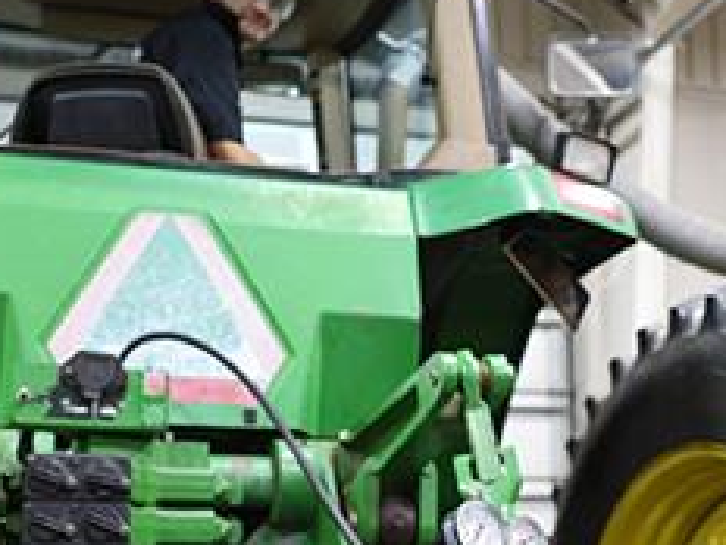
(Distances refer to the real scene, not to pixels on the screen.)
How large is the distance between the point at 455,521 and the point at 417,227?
4.82 ft

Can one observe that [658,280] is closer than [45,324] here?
No

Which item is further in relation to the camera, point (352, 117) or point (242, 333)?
point (352, 117)

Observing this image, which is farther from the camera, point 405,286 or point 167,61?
point 167,61

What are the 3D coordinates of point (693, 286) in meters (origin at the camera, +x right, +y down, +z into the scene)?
(2.58, 0.11, 10.54)

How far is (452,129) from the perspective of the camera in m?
3.59

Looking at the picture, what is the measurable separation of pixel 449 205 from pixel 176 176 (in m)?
0.59

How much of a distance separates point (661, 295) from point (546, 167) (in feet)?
20.8

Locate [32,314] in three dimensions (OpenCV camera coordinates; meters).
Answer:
(-0.64, 0.08, 2.69)

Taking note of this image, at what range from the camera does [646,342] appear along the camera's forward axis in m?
3.19

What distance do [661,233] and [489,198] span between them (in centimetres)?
487

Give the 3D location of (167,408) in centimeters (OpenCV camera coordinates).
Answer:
(-35, 25, 246)

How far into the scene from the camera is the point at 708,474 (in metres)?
2.89

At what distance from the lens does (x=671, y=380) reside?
295cm

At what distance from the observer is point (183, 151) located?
10.3 feet

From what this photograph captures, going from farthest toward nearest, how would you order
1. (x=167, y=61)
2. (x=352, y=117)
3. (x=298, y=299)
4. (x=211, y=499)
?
(x=352, y=117)
(x=167, y=61)
(x=298, y=299)
(x=211, y=499)

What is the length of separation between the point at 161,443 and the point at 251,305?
0.47m

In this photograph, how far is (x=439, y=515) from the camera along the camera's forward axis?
252cm

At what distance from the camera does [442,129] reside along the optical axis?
3.62 metres

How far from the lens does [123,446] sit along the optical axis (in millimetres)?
2455

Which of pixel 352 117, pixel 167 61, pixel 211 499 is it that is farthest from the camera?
pixel 352 117

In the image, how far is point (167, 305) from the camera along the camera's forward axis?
2.74 meters

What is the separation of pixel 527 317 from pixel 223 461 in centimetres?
106
